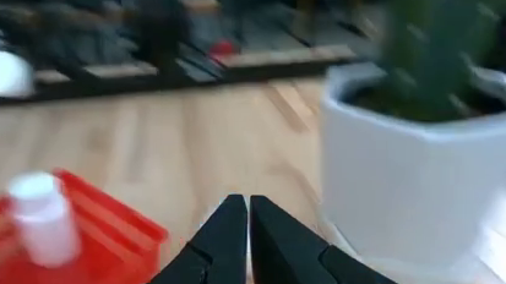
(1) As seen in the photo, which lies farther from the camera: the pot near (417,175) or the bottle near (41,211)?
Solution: The bottle
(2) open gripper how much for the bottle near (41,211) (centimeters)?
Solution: Approximately 4.3 centimeters
